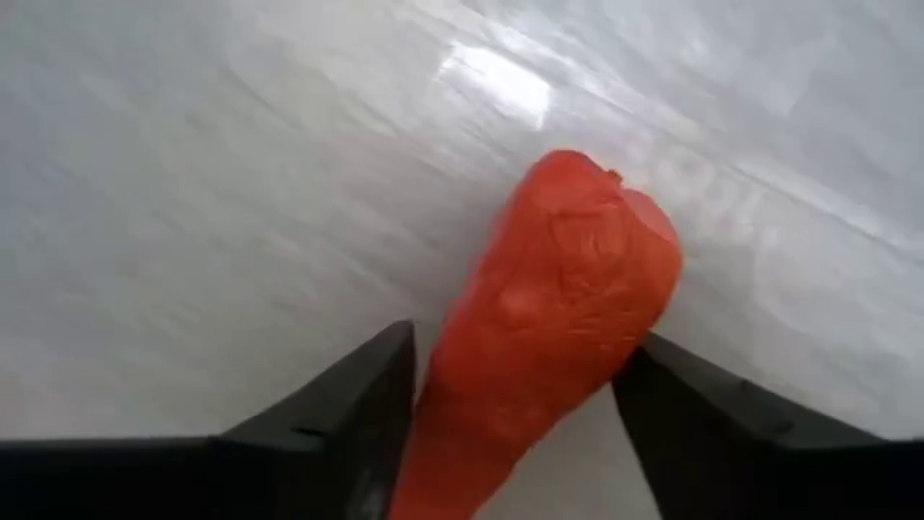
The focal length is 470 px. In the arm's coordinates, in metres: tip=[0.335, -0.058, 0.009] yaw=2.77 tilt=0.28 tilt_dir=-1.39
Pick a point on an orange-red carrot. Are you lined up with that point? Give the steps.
Orange-red carrot: pixel (542, 332)
Where the gripper would land: (509, 341)
Error right in the image ≈ 0.007 m
Error up in the image ≈ 0.009 m
Image right, in the arm's axes = (cos(yaw), sin(yaw)) = (cos(2.77), sin(2.77)) = (-0.932, 0.363)
Image up, in the arm's axes = (-sin(yaw), cos(yaw)) = (-0.363, -0.932)
Move = error right × image right + error up × image up = 0.007 × (-0.932, 0.363) + 0.009 × (-0.363, -0.932) = (-0.010, -0.006) m
Target = tip + move = (0.335, -0.058) + (-0.010, -0.006) = (0.325, -0.064) m
Length of the move = √((-0.010)² + (-0.006)²) = 0.012 m
Lined up (within 0.02 m)? 0.012 < 0.02, so yes
